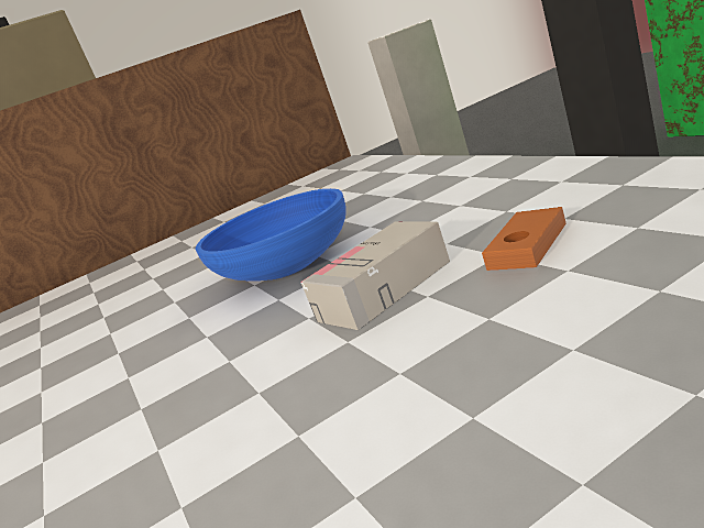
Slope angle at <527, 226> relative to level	1 degree
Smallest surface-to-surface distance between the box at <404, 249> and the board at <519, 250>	0.03 m
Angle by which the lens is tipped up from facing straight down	71 degrees
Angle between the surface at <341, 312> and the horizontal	90 degrees
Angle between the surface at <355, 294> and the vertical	0 degrees
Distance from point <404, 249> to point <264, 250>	0.12 m
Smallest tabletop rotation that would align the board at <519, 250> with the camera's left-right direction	56 degrees
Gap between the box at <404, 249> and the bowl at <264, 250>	0.06 m
